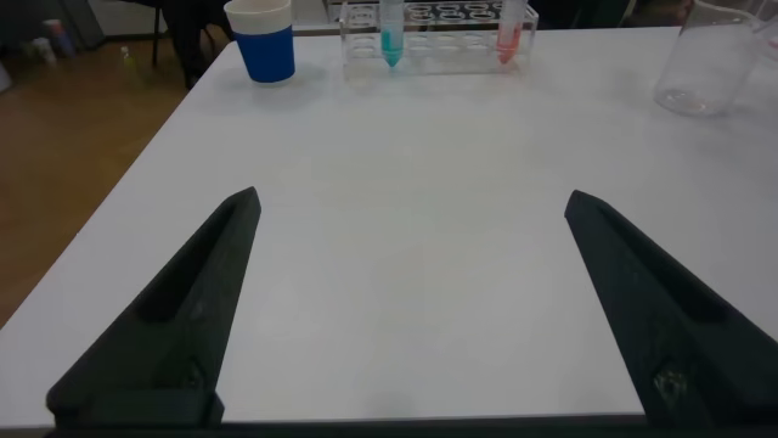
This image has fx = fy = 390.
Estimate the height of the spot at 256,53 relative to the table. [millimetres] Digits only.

46

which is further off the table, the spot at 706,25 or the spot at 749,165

spot at 706,25

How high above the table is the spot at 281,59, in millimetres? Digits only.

34

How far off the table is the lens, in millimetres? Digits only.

222

